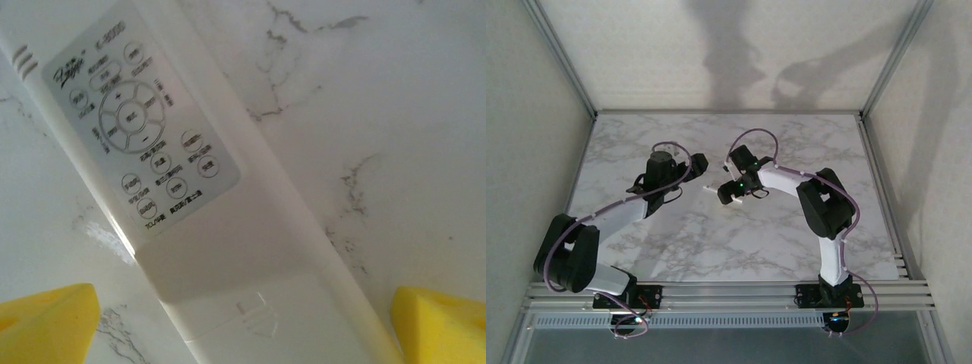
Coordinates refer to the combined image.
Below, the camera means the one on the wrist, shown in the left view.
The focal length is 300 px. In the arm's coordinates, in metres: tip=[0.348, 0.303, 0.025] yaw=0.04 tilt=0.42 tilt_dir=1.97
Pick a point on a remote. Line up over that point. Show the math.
Remote: at (227, 244)
Where the gripper would land: (244, 299)
Offset right in the image: about -0.003 m
Offset up in the image: about 0.020 m
Image right, in the arm's axes = (cos(yaw), sin(yaw)) = (cos(0.04), sin(0.04)) = (0.999, 0.040)
Image up, in the arm's axes = (-sin(yaw), cos(yaw)) = (-0.040, 0.999)
Move = offset right * image right + offset up * image up = -0.003 * (0.999, 0.040) + 0.020 * (-0.040, 0.999) = (-0.004, 0.020) m
Goal = tip + move = (0.348, 0.303) + (-0.004, 0.020) = (0.344, 0.323) m
Distance to move = sqrt((-0.004)^2 + 0.020^2) = 0.02040 m
Lined up to begin with (within 0.02 m)? 0.02040 >= 0.02, so no
